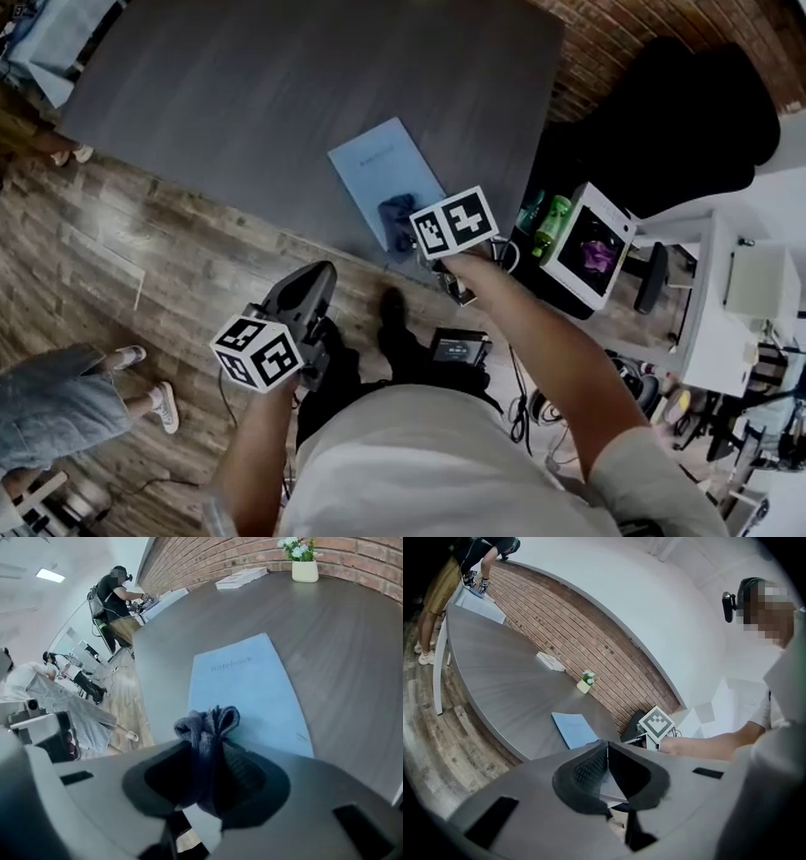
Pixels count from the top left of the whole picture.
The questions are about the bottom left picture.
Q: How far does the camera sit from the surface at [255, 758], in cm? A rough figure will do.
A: 7 cm.
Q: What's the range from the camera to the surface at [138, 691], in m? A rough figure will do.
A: 1.74 m.
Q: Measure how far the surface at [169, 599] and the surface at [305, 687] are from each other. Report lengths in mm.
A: 1599 mm.
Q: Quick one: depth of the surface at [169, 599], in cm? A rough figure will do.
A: 111 cm.
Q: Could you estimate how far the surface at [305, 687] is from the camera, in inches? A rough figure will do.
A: 5 in.
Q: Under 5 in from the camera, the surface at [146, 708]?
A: No.
